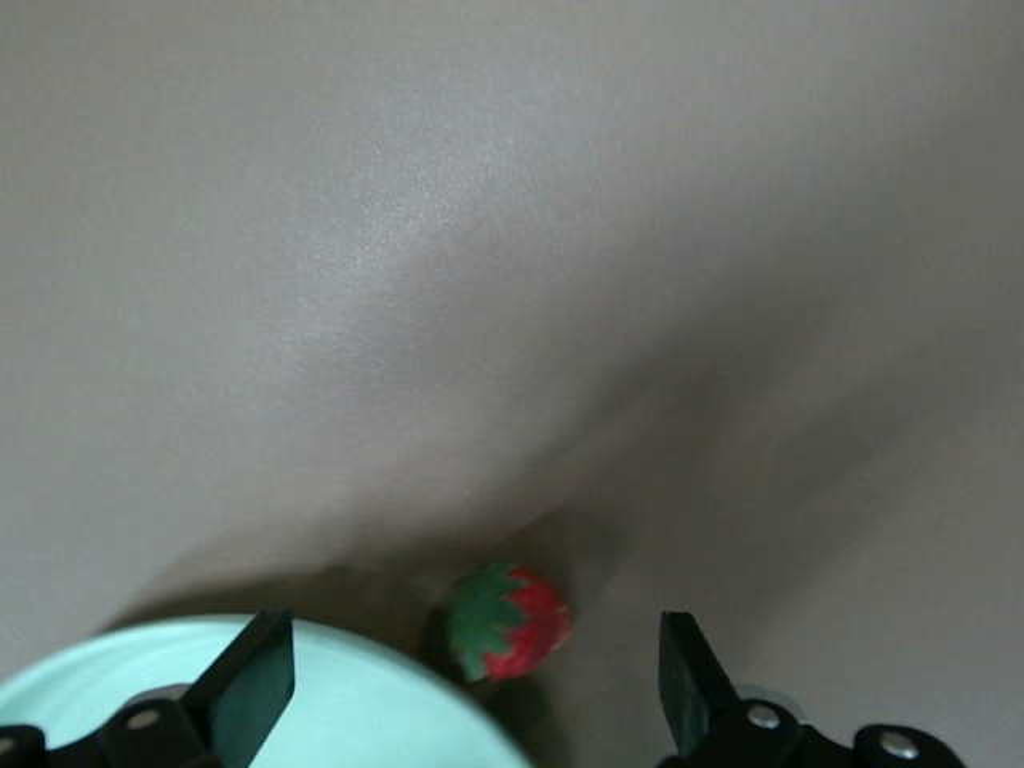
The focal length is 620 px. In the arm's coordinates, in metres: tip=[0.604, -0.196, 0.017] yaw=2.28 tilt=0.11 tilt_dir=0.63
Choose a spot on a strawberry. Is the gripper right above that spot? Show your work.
Strawberry: pixel (509, 616)
Spot straight below the gripper: (478, 625)
Gap right in the image ≈ 0.008 m
Gap up in the image ≈ 0.003 m
Image right, in the arm's axes = (cos(yaw), sin(yaw)) = (cos(2.28), sin(2.28)) = (-0.651, 0.759)
Image up, in the arm's axes = (-sin(yaw), cos(yaw)) = (-0.759, -0.651)
Move = gap right · image right + gap up · image up = 0.008 · (-0.651, 0.759) + 0.003 · (-0.759, -0.651) = (-0.007, 0.004) m
Target = tip + move = (0.604, -0.196) + (-0.007, 0.004) = (0.597, -0.192) m
Length of the move = √((-0.007)² + 0.004²) = 0.008 m
Lined up (within 0.02 m)? 0.008 < 0.02, so yes
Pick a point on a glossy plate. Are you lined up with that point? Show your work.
Glossy plate: pixel (368, 708)
Spot straight below the gripper: (478, 625)
Gap right in the image ≈ -0.037 m
Gap up in the image ≈ -0.040 m
Image right, in the arm's axes = (cos(yaw), sin(yaw)) = (cos(2.28), sin(2.28)) = (-0.651, 0.759)
Image up, in the arm's axes = (-sin(yaw), cos(yaw)) = (-0.759, -0.651)
Move = gap right · image right + gap up · image up = -0.037 · (-0.651, 0.759) + (-0.040) · (-0.759, -0.651) = (0.054, -0.002) m
Target = tip + move = (0.604, -0.196) + (0.054, -0.002) = (0.658, -0.198) m
Length of the move = √(0.054² + (-0.002)²) = 0.054 m
Lined up (within 0.02 m)? 0.054 ≥ 0.02, so no
